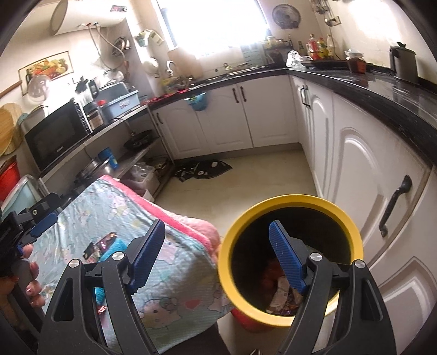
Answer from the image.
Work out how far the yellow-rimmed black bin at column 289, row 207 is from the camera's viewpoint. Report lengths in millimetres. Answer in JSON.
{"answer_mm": 347}
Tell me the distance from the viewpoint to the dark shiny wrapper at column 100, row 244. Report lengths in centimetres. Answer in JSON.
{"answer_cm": 29.1}
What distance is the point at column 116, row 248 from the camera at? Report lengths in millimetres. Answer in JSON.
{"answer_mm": 261}
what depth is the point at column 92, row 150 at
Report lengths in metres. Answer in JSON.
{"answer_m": 1.189}
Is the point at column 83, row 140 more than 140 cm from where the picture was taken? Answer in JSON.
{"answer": false}
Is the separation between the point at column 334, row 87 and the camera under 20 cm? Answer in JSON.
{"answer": false}
